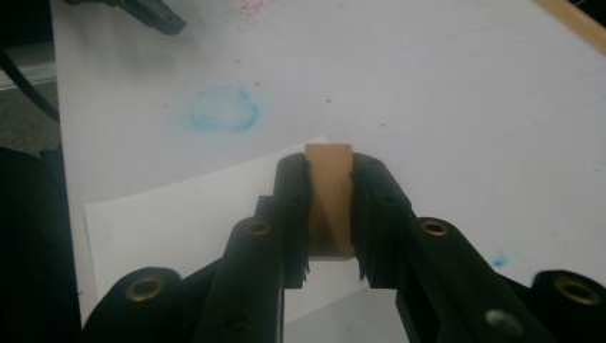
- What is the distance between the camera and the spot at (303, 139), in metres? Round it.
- 0.22 m
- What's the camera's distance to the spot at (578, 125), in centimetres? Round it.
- 26 cm
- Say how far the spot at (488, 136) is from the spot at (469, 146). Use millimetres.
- 23 mm
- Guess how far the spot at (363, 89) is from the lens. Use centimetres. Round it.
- 26 cm
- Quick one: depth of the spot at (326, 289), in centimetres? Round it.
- 17 cm
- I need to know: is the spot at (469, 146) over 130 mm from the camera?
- Yep
